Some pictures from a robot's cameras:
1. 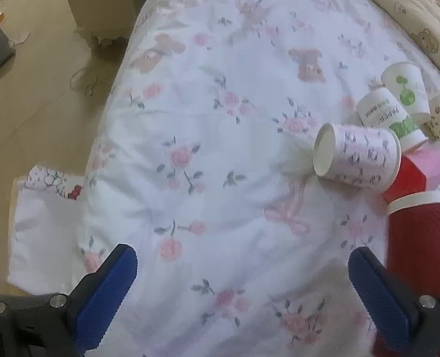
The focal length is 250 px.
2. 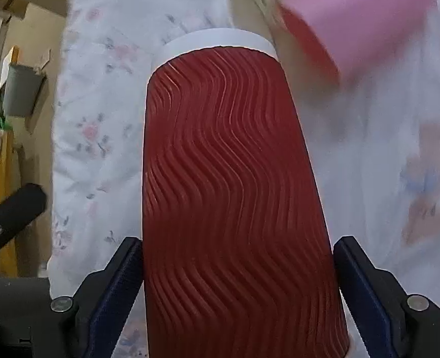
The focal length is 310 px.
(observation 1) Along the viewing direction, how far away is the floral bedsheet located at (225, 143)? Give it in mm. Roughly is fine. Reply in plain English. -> I'd say 242 mm.
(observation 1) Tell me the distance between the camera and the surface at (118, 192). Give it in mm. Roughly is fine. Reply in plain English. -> Close to 204 mm.
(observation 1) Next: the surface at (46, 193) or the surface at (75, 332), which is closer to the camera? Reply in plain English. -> Closer: the surface at (75, 332)
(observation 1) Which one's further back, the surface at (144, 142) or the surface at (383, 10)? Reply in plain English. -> The surface at (383, 10) is the farther one.
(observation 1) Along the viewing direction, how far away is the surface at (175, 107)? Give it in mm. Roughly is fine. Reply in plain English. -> The surface at (175, 107) sits about 236 mm away.
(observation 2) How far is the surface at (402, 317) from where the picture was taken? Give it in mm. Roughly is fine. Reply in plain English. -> Around 64 mm.
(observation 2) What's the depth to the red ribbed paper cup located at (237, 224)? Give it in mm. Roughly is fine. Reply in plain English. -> The depth is 88 mm.
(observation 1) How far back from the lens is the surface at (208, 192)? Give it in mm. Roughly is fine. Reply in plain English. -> The camera is 226 mm from the surface at (208, 192).
